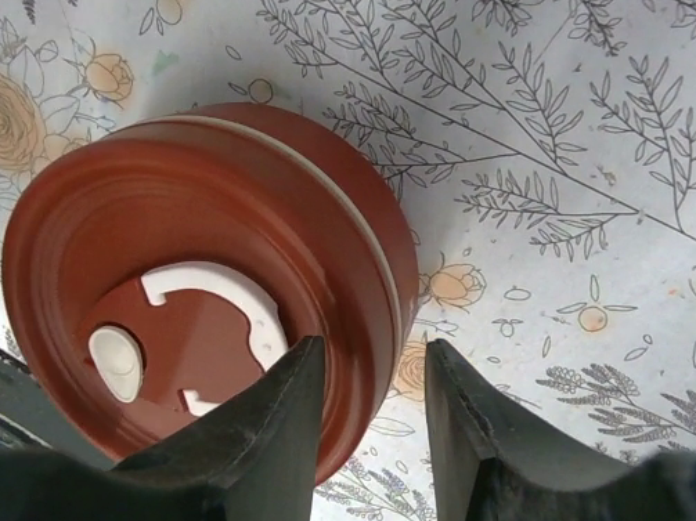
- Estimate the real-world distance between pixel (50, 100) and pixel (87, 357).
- 104 mm
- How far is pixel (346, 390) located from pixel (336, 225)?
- 42 mm
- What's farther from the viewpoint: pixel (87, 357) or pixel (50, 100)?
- pixel (50, 100)
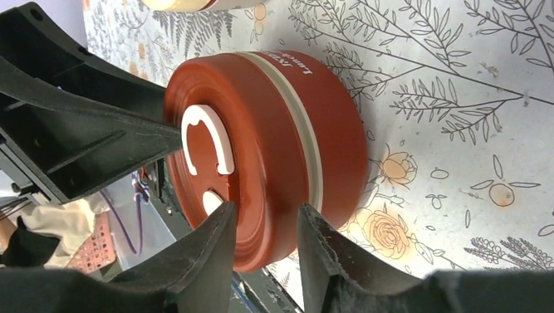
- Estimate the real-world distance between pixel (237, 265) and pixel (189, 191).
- 60 mm
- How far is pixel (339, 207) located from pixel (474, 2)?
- 101 mm
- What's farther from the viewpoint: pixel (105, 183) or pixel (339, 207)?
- pixel (105, 183)
